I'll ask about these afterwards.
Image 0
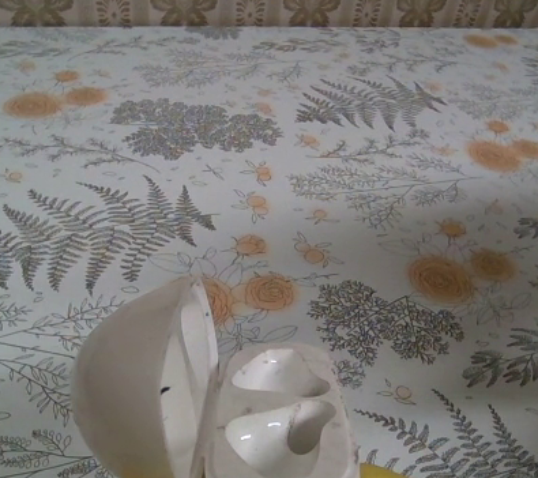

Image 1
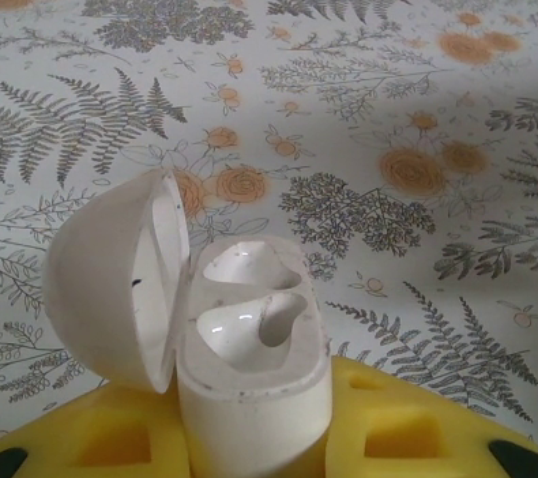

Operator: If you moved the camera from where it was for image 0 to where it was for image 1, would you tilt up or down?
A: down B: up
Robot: A
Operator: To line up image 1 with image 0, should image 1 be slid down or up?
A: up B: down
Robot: B
